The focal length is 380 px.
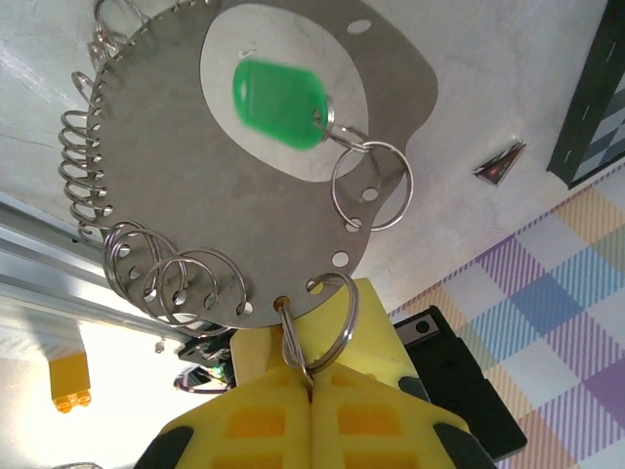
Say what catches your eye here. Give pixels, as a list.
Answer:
- keyring [348, 332]
- larger split ring [371, 187]

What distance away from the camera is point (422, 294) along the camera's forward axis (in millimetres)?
785

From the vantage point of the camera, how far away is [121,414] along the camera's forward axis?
531mm

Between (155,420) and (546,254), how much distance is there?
76.0cm

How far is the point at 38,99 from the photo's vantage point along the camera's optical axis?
0.194 meters

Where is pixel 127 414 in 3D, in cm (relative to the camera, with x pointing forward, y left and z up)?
(54.2, 25.6, -25.5)

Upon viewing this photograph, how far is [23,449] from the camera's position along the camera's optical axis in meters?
0.482

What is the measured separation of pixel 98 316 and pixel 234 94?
24.3cm

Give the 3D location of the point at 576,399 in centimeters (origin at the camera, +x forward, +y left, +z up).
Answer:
(63.0, -44.8, -27.1)

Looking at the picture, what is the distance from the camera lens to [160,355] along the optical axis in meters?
0.451

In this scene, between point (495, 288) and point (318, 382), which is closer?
point (318, 382)

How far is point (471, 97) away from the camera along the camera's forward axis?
34.8 cm

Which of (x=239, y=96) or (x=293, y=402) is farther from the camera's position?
(x=239, y=96)

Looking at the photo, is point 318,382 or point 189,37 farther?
point 189,37

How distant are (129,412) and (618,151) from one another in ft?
2.482

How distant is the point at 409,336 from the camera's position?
0.567 feet

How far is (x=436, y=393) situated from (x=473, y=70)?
0.923 feet

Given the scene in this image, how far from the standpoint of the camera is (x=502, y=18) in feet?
0.959
